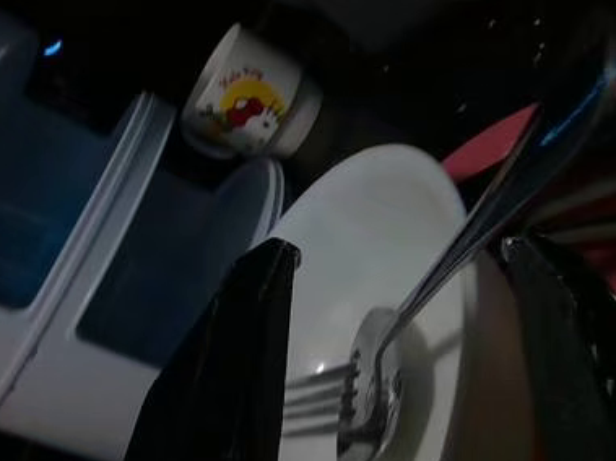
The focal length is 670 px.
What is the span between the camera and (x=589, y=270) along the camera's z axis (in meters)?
0.089

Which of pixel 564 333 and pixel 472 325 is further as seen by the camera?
pixel 472 325

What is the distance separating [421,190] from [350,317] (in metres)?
0.066

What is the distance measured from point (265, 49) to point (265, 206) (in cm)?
12.3

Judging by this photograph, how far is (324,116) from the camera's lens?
0.443 metres

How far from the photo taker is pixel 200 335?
85 millimetres

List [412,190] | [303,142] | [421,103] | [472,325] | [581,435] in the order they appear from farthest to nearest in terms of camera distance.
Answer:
[303,142] > [421,103] > [412,190] > [472,325] > [581,435]

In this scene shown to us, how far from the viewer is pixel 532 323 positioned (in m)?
0.094

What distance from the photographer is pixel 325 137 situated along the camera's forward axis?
426 mm

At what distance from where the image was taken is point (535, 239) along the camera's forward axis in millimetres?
96

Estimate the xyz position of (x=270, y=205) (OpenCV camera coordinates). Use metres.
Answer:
(-0.023, -0.017, 0.417)

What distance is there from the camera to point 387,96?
0.364m

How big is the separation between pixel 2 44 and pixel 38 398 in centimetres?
20.5

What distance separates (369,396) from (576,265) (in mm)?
113

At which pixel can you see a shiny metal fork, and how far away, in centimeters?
[358, 392], 19.5 centimeters

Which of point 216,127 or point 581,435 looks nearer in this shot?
point 581,435

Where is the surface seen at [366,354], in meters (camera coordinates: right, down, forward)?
(0.018, 0.037, 0.201)

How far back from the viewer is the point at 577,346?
78 mm
